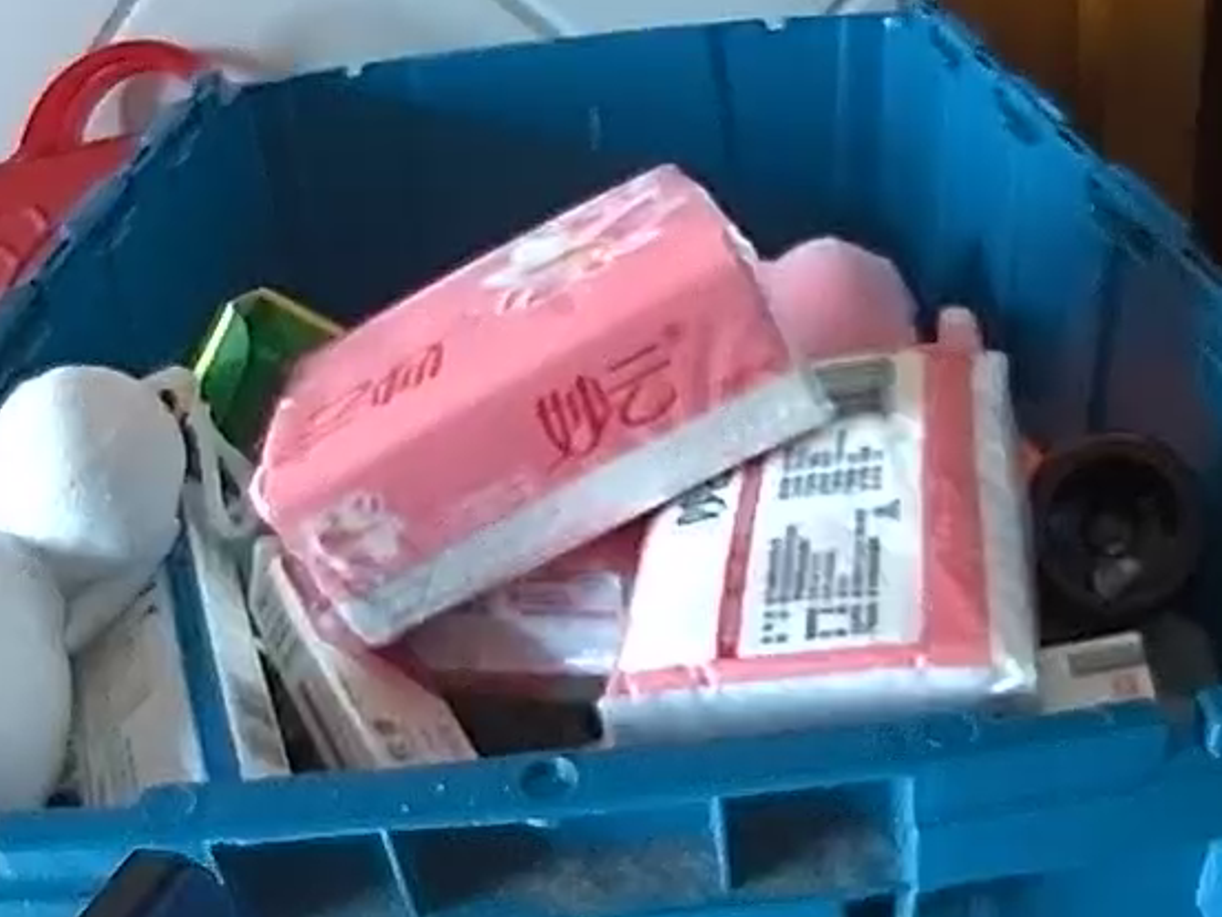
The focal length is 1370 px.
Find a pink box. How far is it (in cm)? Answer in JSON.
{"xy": [597, 367], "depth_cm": 27.6}
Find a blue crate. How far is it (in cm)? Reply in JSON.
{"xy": [1064, 907], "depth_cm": 27.4}
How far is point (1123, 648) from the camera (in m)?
0.32
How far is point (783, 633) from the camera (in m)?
0.26
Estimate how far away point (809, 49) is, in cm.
72.8
